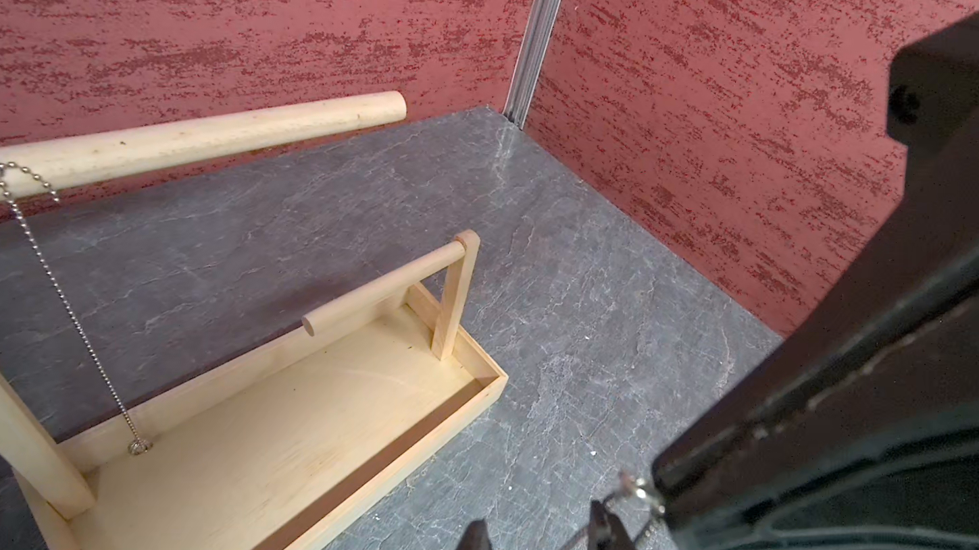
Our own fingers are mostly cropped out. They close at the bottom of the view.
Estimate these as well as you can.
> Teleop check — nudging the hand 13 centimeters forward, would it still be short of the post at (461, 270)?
yep
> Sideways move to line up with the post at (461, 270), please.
It's 7.0 centimeters to the left.
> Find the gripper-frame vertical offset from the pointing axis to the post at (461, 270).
It's 8.1 centimeters down.
